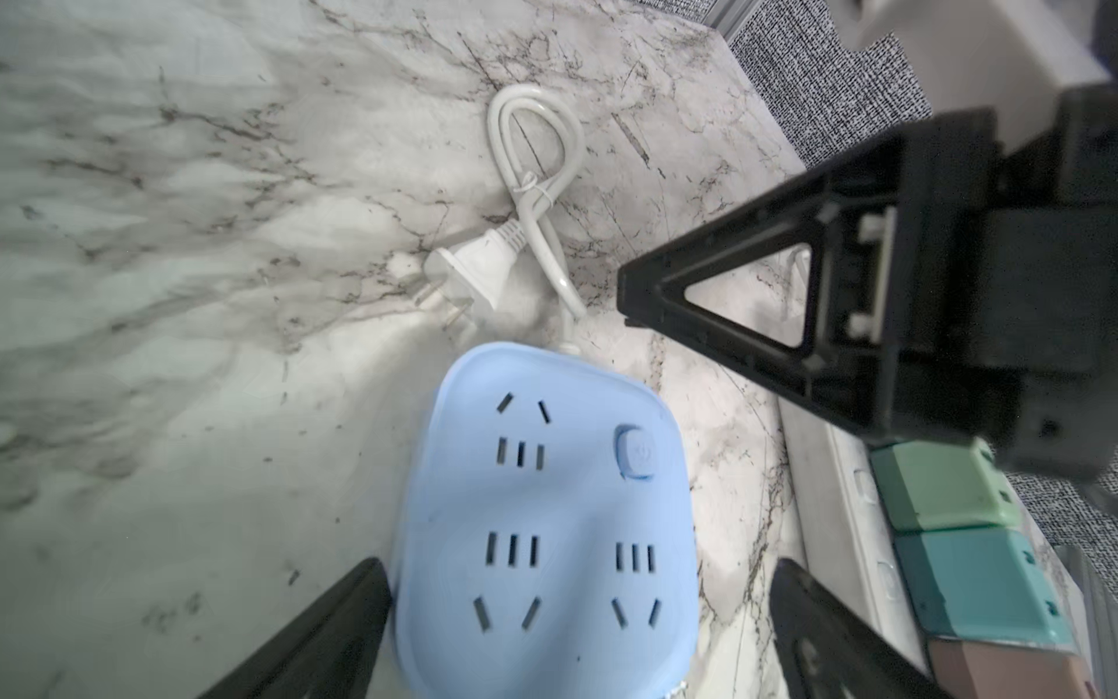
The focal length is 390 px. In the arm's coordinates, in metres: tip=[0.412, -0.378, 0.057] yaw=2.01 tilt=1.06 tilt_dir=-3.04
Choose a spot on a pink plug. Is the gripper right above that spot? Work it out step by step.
Pink plug: pixel (1005, 670)
Spot straight below the gripper: (560, 577)
Error right in the image ≈ 0.197 m
Error up in the image ≈ -0.031 m
Image right, in the arm's axes = (cos(yaw), sin(yaw)) = (cos(2.01), sin(2.01)) = (-0.425, 0.905)
Image up, in the arm's axes = (-sin(yaw), cos(yaw)) = (-0.905, -0.425)
Move = error right × image right + error up × image up = 0.197 × (-0.425, 0.905) + (-0.031) × (-0.905, -0.425) = (-0.056, 0.191) m
New position = tip + move = (0.412, -0.378) + (-0.056, 0.191) = (0.356, -0.187) m
Distance to move = √((-0.056)² + 0.191²) = 0.199 m
Lined up (within 0.02 m)? 0.199 ≥ 0.02, so no
